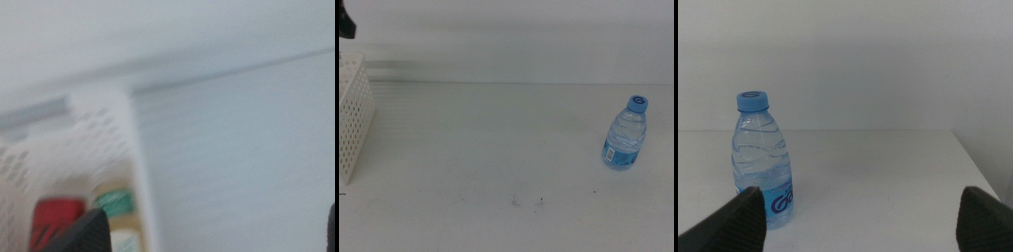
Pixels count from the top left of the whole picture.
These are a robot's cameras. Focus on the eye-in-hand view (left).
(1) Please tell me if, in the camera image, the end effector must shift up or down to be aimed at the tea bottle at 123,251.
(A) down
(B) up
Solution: A
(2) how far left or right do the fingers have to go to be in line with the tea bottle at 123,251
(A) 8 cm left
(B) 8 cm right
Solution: A
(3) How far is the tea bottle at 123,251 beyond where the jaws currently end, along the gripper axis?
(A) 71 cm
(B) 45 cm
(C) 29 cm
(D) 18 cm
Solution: D
